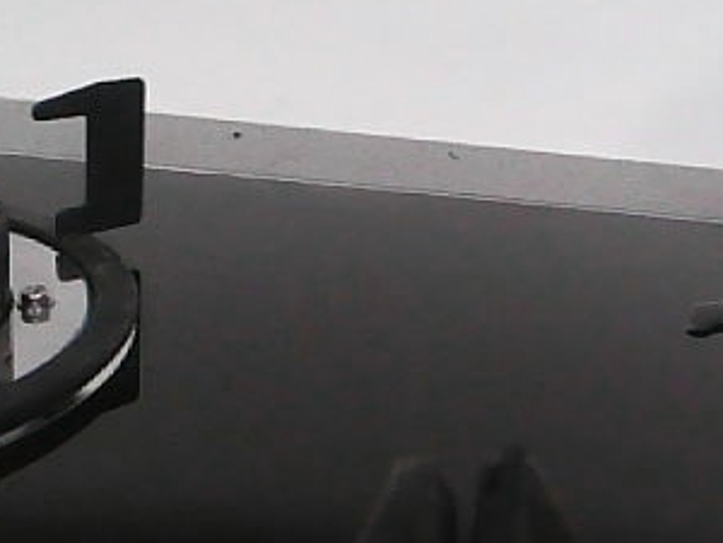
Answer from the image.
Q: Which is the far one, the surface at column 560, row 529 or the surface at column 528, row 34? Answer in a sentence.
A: The more distant is the surface at column 528, row 34.
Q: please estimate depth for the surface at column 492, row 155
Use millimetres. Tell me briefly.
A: 568 mm.
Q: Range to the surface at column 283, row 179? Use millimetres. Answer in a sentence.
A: The camera is 513 mm from the surface at column 283, row 179.
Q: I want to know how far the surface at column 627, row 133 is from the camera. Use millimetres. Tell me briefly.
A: 571 mm from the camera.
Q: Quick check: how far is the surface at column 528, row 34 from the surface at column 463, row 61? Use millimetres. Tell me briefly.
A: Roughly 33 mm.
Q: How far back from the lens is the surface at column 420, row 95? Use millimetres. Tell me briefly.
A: Close to 568 mm.
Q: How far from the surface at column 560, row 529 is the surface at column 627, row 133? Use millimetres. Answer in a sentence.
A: My estimate is 494 mm.
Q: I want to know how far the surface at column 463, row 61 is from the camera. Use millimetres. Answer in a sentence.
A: That's 561 mm.
